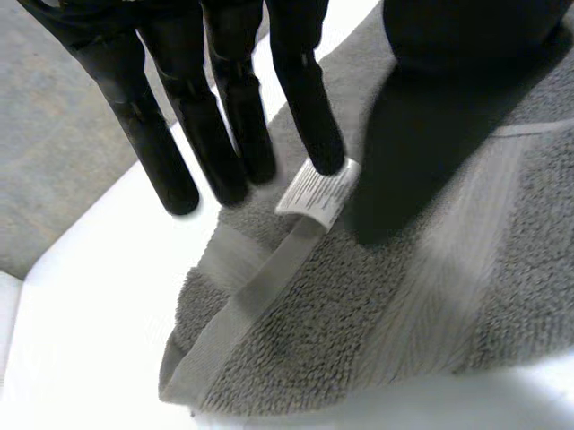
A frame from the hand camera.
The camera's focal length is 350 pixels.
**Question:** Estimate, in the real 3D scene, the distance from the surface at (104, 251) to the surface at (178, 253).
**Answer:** Looks like 166 mm.

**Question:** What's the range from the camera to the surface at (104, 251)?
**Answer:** It's about 473 mm away.

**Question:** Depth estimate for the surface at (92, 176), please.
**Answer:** Maybe 597 mm.

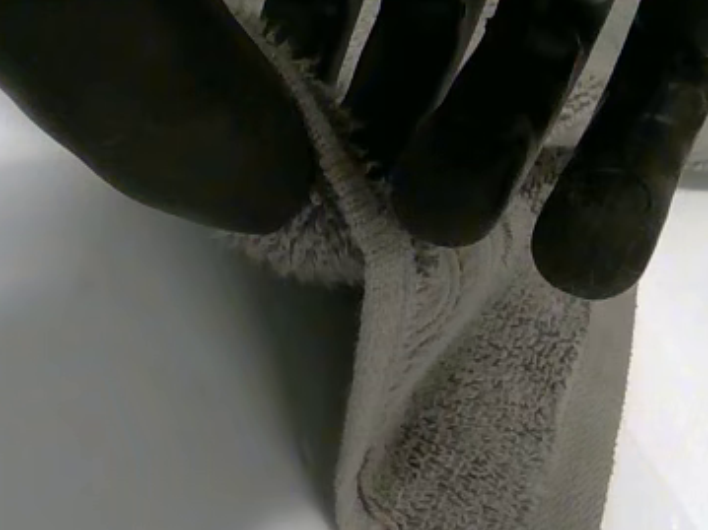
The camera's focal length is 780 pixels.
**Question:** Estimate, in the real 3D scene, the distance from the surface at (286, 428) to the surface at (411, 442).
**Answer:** Looks like 28 mm.

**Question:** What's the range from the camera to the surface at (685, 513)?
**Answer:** It's about 201 mm away.

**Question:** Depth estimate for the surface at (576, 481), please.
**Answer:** Maybe 178 mm.

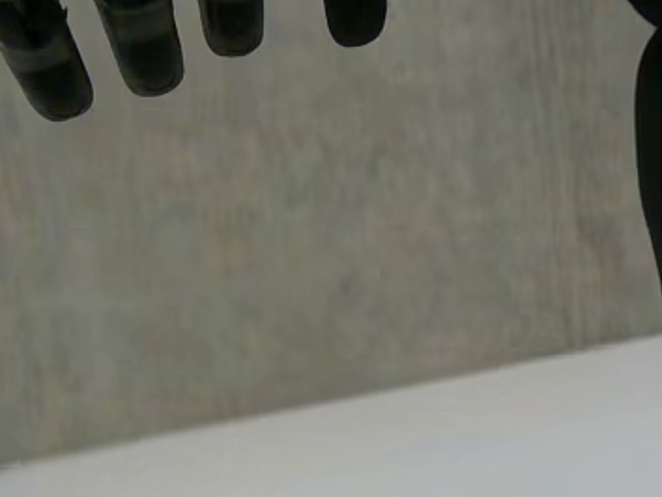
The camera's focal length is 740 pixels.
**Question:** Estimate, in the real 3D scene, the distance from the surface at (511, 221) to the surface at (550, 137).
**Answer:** Looks like 82 mm.

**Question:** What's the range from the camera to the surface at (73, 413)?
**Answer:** It's about 628 mm away.

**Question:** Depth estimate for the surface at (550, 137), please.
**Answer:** Maybe 656 mm.

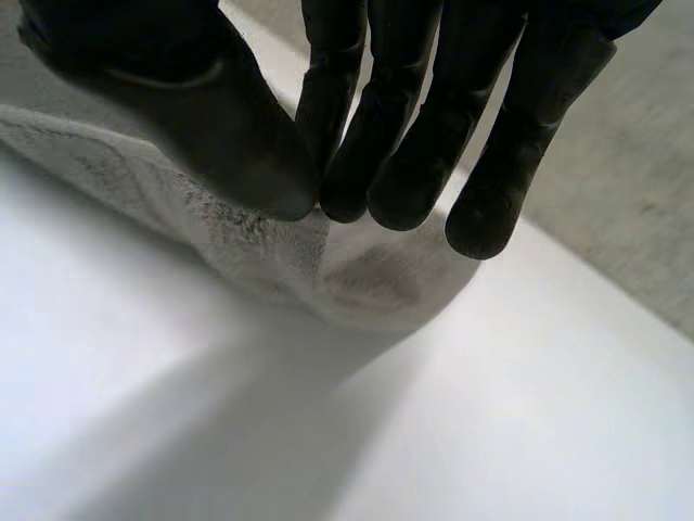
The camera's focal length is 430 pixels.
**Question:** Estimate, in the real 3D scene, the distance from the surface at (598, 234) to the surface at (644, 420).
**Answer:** Looks like 317 mm.

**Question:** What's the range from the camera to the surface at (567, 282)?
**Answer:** It's about 508 mm away.

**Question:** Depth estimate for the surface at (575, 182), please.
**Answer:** Maybe 597 mm.

